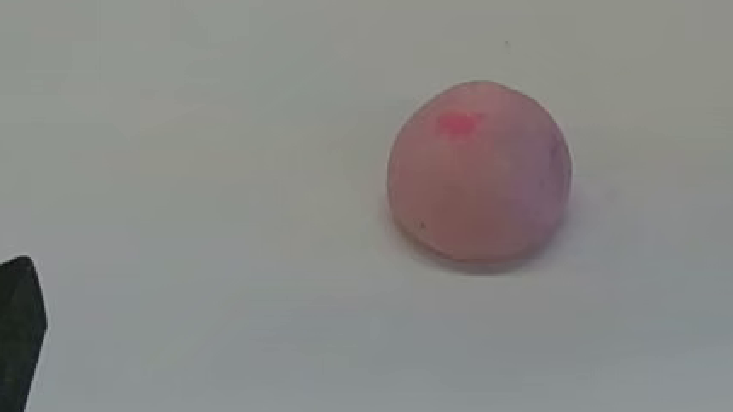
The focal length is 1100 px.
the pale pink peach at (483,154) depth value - 36 centimetres
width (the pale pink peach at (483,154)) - 6 centimetres
